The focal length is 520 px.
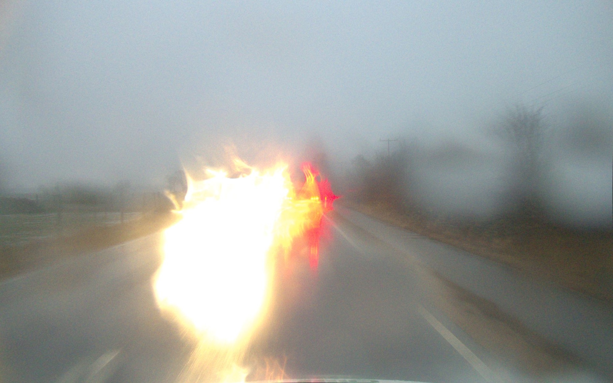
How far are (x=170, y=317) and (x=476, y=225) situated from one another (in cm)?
1431

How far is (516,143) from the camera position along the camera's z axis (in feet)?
81.5

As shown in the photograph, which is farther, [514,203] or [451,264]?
[514,203]

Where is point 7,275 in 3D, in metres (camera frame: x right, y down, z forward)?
(-6.59, 1.80, 11.18)

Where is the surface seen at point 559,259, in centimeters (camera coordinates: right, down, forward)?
(588, 162, 1223)

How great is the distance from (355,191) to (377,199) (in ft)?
40.8

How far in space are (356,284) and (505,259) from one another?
227 inches

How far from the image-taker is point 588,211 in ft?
42.8

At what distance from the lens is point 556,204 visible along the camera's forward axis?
13.9 metres

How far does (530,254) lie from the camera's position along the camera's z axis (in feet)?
44.3

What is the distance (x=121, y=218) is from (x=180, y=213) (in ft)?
40.6

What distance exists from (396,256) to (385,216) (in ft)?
67.1

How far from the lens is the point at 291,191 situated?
21104mm

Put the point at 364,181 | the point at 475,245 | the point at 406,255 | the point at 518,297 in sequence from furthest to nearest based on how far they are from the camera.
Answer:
1. the point at 364,181
2. the point at 475,245
3. the point at 406,255
4. the point at 518,297

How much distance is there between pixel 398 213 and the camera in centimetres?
3156

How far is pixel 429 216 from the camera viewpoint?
82.1ft

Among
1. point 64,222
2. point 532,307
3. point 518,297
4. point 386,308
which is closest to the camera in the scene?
point 386,308

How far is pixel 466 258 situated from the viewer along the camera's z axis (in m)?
12.9

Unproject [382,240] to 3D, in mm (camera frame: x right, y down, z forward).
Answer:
(2336, 1639, 17030)

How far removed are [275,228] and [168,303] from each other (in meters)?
14.0

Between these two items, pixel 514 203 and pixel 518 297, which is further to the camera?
pixel 514 203

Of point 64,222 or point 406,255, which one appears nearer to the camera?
point 406,255

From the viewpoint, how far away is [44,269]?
1112 centimetres
